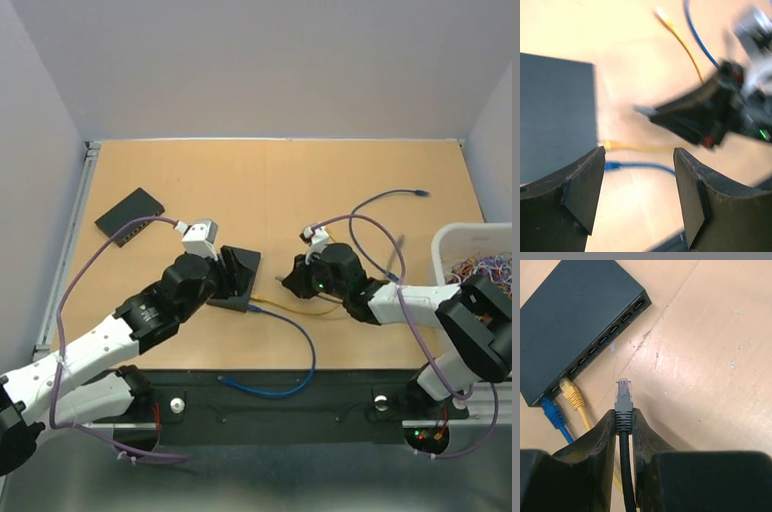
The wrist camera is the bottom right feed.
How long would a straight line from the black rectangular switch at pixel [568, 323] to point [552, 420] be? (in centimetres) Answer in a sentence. The distance separating the black rectangular switch at pixel [568, 323] and point [552, 420] is roughly 10 cm.
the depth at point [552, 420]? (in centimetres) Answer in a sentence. From the lens, point [552, 420] is about 20 cm away.
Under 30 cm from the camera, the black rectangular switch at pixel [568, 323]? yep
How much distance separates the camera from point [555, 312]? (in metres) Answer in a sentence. Point [555, 312] appears at a camera distance of 0.21 m.
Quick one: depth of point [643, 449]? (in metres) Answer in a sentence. Point [643, 449] sits 0.08 m from the camera.
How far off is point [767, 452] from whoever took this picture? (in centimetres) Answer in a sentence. Seen from the camera, point [767, 452] lies at a depth of 16 cm.
